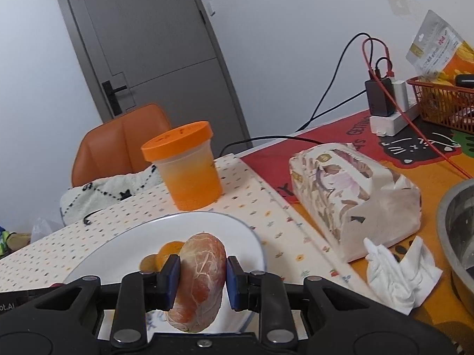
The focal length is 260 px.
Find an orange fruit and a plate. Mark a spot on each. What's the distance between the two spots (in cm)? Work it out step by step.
Orange fruit: pixel (170, 247), depth ≈ 22.8 cm
Plate: pixel (118, 258), depth ≈ 27.2 cm
Gap in the image plane ≈ 6.9 cm
Depth gap = 27.2 - 22.8 = 4.4 cm
Straight-line distance = √(gap in the image plane² + depth gap²) = √(6.9² + 4.4²) = 8.2 cm
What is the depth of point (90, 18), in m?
1.260
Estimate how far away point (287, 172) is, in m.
0.373
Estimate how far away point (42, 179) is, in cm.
155.4
